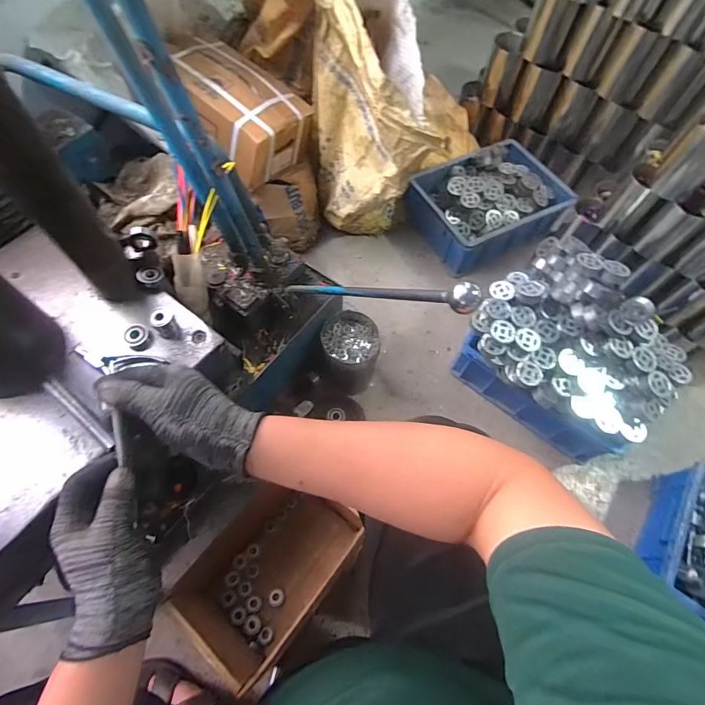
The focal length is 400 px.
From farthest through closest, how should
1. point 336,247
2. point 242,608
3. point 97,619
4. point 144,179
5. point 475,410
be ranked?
point 336,247 > point 475,410 > point 144,179 > point 242,608 > point 97,619

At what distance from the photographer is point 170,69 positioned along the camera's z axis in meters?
0.435

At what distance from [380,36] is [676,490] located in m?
1.184

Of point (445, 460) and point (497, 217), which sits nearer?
point (445, 460)

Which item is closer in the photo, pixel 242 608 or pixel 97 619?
pixel 97 619

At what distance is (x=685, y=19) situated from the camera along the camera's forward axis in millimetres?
940

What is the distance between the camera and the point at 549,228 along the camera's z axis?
1211mm

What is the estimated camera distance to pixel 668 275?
3.143 feet

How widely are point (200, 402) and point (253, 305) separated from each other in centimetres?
38.2

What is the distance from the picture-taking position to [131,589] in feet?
1.142

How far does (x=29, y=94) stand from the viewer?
84.8 centimetres

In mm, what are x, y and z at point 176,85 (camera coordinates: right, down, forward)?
(-196, -297, 448)

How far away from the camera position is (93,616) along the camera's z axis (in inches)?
13.18

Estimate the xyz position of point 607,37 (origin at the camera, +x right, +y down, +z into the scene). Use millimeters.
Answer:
(669, -826, 1060)

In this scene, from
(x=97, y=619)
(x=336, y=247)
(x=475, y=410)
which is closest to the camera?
(x=97, y=619)

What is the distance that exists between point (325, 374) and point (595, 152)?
3.529 feet

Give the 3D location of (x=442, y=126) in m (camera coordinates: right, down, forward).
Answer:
(0.287, -0.721, 1.286)

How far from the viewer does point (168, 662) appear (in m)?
0.764

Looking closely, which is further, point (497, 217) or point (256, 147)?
point (497, 217)

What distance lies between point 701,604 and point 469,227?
0.962m

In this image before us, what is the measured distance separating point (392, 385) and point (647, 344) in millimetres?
555

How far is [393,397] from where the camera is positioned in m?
1.032

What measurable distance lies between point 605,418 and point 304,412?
2.126 feet
